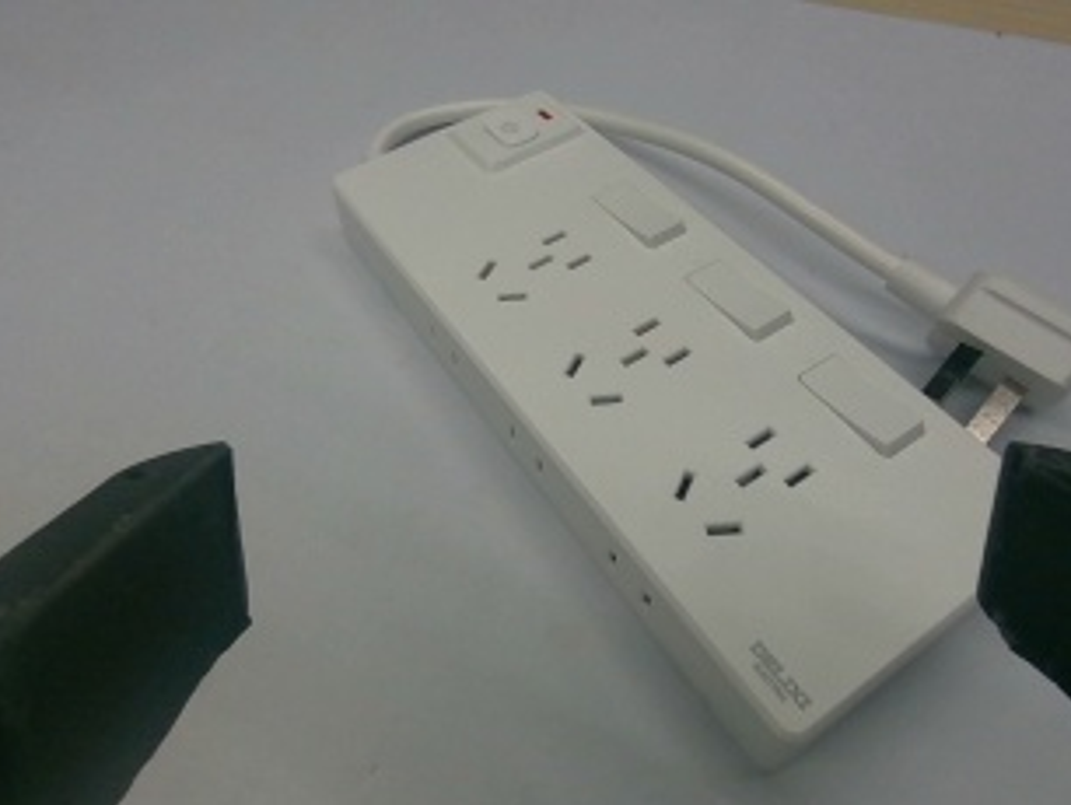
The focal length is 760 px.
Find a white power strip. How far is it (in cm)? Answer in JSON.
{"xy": [768, 484], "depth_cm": 17.4}
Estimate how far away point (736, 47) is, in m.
0.328
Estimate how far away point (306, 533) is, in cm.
20.1
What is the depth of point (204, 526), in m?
0.082
